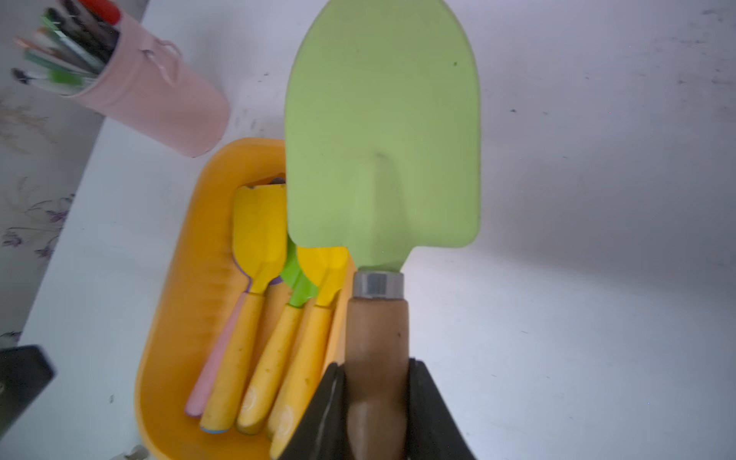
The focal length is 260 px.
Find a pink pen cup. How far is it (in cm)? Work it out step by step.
Pixel: (159, 104)
Endpoints: (136, 130), (181, 59)
Size in the image = sqrt((181 - 136)^2 + (130 - 59)^2) = 84 px
Actual size: about 8.3 cm
Distance = focal length * actual size / size in the image = 260 * 8.3 / 84 = 25.7 cm
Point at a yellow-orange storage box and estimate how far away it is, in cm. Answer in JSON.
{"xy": [175, 318], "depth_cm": 22.3}
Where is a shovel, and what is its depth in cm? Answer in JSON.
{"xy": [382, 131], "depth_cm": 9.1}
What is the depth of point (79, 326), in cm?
32.2
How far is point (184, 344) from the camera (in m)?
0.231
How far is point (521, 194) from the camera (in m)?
0.222
